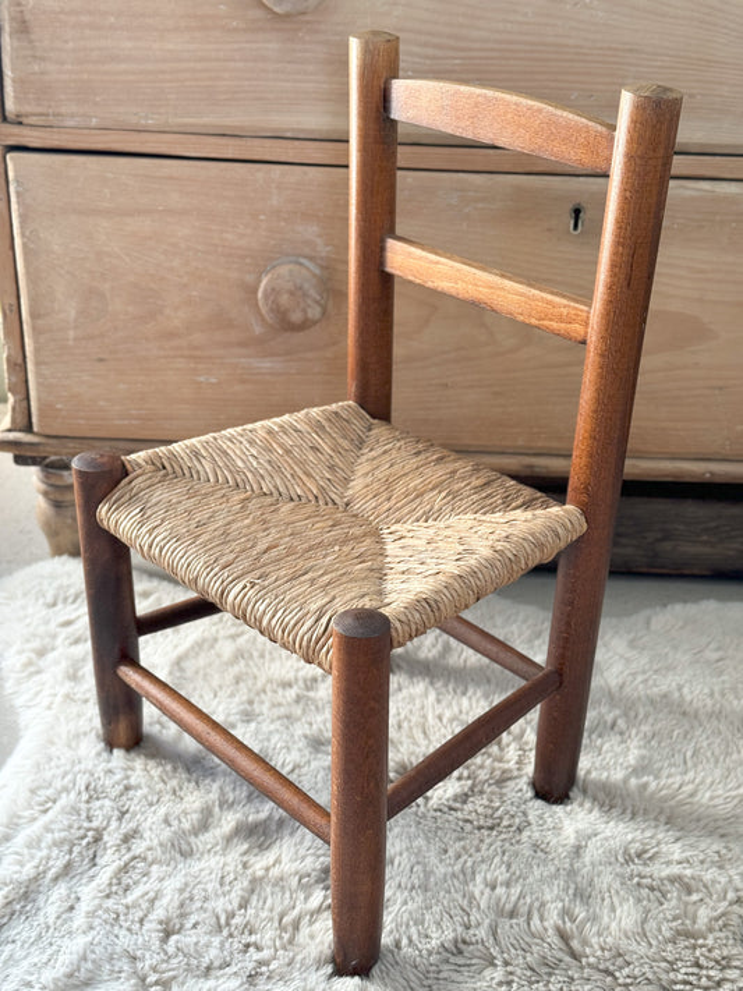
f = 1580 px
Q: Distance from the chair back post at 607,414 to the chair at 388,492? Roughly is fine. Reply in plain English.
A: Roughly 17 cm in a straight line.
Q: Along the viewing direction, how far away is the chair backrest? Roughly is fine. Reply in plain English.
A: 107 cm, roughly.
Q: Need depth of the woven straw weave from the camera. Roughly is fine. Reply in plain English.
A: About 105 cm.
Q: Which is at a greater distance from the camera, the chair at 388,492 or the chair front leg at 358,785? Reply in plain English.
A: The chair, I'd say.
Q: Between the chair backrest at 495,287 and the woven straw weave at 333,524, how far is it? Roughly is fine. Reply in plain English.
A: Around 19 cm, point to point.
Q: How far back from the lens is the chair back post at 607,414? Roughly is fine. Reply in plain English.
A: I'd estimate 101 cm.
Q: Find the depth of point 324,305. Roughly is fine. Reply in plain English.
A: It's 126 cm away.
